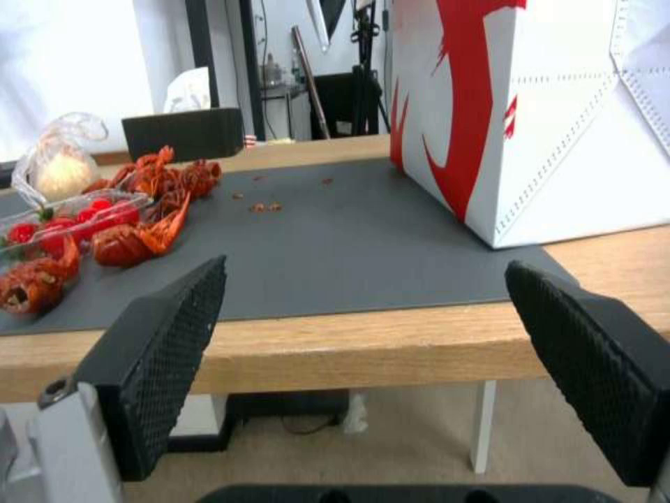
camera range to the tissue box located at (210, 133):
0.737 meters.
